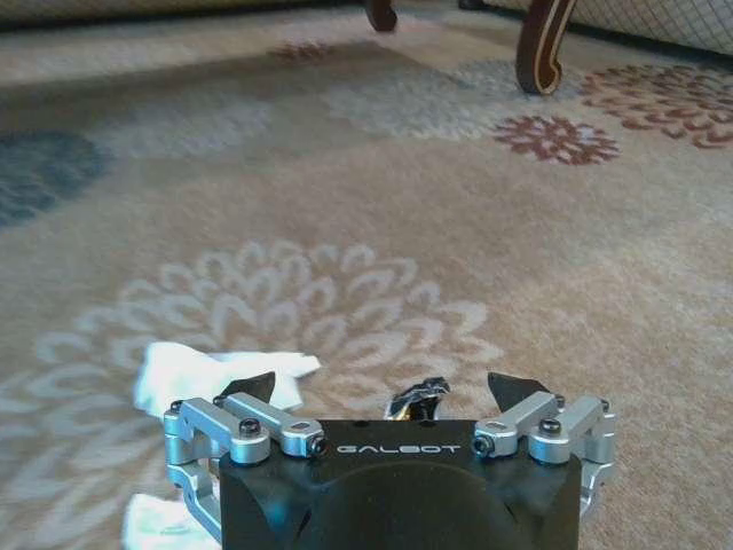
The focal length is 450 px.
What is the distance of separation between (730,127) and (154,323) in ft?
3.33

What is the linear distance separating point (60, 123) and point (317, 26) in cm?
96.7

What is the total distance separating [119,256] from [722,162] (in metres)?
0.90

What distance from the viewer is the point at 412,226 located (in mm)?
570

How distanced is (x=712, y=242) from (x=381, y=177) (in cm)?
43.4

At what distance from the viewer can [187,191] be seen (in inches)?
25.32

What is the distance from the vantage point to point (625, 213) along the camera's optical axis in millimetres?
592

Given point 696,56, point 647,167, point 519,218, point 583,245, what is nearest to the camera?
point 583,245

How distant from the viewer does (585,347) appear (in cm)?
41.3

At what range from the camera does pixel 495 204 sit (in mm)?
612

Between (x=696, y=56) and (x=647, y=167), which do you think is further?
(x=696, y=56)

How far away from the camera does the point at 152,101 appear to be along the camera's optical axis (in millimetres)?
951

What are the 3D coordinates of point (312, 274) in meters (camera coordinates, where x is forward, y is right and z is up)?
(0.497, -0.054, 0.004)

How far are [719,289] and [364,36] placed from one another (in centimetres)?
126.6

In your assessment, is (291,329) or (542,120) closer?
(291,329)

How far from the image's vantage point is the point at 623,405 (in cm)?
36.5

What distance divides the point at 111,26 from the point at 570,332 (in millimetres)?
1778

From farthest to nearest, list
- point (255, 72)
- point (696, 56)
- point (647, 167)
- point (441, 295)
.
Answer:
1. point (696, 56)
2. point (255, 72)
3. point (647, 167)
4. point (441, 295)

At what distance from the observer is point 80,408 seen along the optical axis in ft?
1.20

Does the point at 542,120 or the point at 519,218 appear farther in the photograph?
the point at 542,120

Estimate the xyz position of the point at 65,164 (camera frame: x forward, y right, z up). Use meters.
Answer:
(0.716, -0.475, 0.184)

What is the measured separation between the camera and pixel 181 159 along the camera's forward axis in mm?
725

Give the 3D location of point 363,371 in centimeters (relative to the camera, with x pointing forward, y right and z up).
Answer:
(39.4, 0.3, -8.2)
